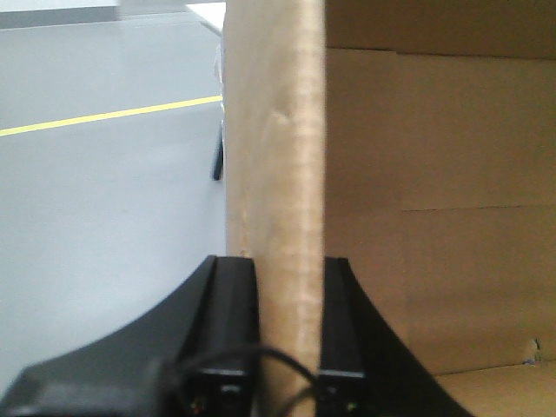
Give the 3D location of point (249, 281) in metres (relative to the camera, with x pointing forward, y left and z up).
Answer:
(0.103, 0.004, -0.022)

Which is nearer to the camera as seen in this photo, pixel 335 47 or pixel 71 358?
pixel 71 358

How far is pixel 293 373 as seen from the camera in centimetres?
7.8

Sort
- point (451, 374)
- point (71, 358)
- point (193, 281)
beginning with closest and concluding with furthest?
point (71, 358)
point (193, 281)
point (451, 374)

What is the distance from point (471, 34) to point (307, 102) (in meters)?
0.296

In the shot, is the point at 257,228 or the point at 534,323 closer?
the point at 257,228

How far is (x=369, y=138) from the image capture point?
34.3 centimetres

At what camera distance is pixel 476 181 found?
14.06 inches

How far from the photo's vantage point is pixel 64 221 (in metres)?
1.572

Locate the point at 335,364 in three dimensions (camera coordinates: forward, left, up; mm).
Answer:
(76, -12, -31)

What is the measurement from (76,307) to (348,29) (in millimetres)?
1421

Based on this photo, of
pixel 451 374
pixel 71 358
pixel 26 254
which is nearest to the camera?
pixel 71 358

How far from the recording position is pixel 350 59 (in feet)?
1.137

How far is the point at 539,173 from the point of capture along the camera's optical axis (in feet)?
1.222

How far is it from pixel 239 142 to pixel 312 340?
0.358ft

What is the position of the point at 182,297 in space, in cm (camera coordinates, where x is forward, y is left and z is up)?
(9.3, 1.8, -2.4)

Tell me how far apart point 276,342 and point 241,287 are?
0.065 feet

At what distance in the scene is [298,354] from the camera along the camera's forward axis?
7.9cm

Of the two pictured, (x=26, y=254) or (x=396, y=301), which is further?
(x=26, y=254)

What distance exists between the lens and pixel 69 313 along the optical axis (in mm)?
1433

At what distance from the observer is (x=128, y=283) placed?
4.864 ft

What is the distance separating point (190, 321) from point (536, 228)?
1.230ft

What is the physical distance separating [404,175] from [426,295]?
96 mm
